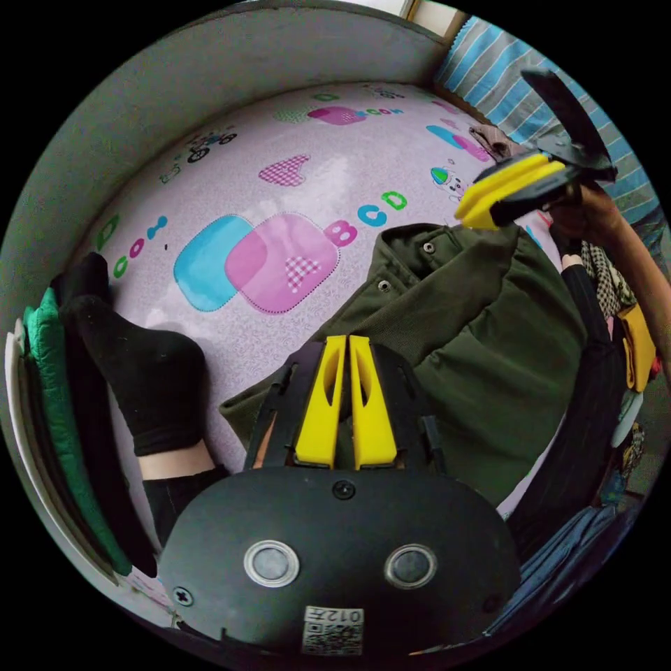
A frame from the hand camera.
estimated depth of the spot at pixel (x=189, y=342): 0.188 m.
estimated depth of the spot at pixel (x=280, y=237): 0.245 m.
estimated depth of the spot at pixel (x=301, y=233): 0.249 m.
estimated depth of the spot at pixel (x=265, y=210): 0.247 m.
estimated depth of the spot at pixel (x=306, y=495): 0.044 m.
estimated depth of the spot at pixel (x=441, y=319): 0.197 m.
